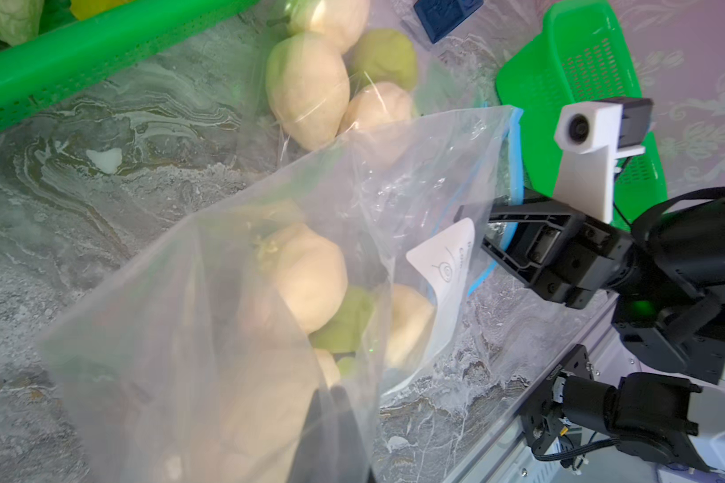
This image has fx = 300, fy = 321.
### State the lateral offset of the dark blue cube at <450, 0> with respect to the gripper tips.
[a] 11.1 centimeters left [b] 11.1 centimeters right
b

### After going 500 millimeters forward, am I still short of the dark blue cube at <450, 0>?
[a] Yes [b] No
b

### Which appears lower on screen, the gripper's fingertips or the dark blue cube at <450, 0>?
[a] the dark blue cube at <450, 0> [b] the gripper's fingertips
b

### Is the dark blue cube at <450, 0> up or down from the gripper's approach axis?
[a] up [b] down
a

